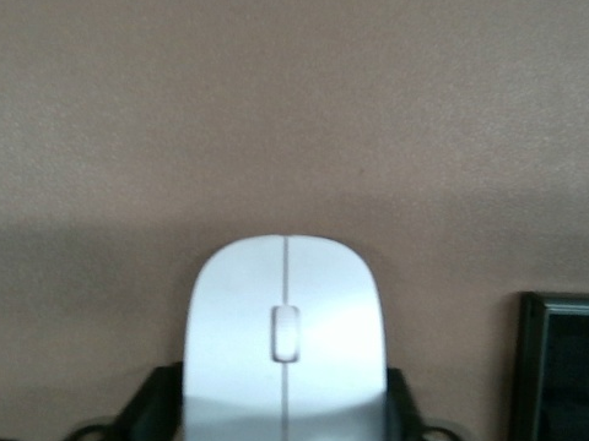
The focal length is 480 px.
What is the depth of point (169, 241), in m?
0.149
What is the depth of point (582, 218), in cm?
15.0
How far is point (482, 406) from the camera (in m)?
0.153
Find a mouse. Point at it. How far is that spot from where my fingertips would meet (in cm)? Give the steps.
Where the fingertips would meet: at (277, 405), depth ≈ 16.4 cm
Mouse: at (285, 380), depth ≈ 12.5 cm
Forward = object depth - fingertip depth = 12.5 - 16.4 = -3.9 cm
Right of the fingertips ≈ 0.5 cm
Down from the fingertips ≈ -2.2 cm
Distance = sqrt(forward^2 + right^2 + down^2) = sqrt((-3.9)^2 + 0.5^2 + (-2.2)^2) = 4.5 cm
